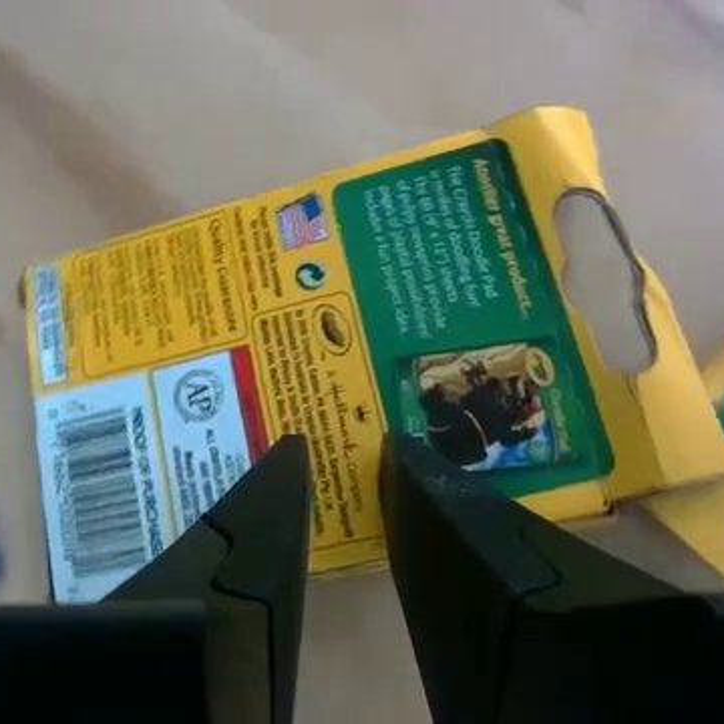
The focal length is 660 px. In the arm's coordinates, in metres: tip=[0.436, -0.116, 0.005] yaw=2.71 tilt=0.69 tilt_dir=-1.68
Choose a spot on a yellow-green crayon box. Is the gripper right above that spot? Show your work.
Yellow-green crayon box: at (318, 352)
Spot straight below the gripper: (356, 468)
Error right in the image ≈ -0.006 m
Error up in the image ≈ 0.019 m
Image right, in the arm's axes = (cos(yaw), sin(yaw)) = (cos(2.71), sin(2.71)) = (-0.908, 0.418)
Image up, in the arm's axes = (-sin(yaw), cos(yaw)) = (-0.418, -0.908)
Move = error right × image right + error up × image up = -0.006 × (-0.908, 0.418) + 0.019 × (-0.418, -0.908) = (-0.002, -0.020) m
New position = tip + move = (0.436, -0.116) + (-0.002, -0.020) = (0.434, -0.136) m
Distance to move = √((-0.002)² + (-0.020)²) = 0.02010 m
Lined up (within 0.02 m)? 0.02010 ≥ 0.02, so no
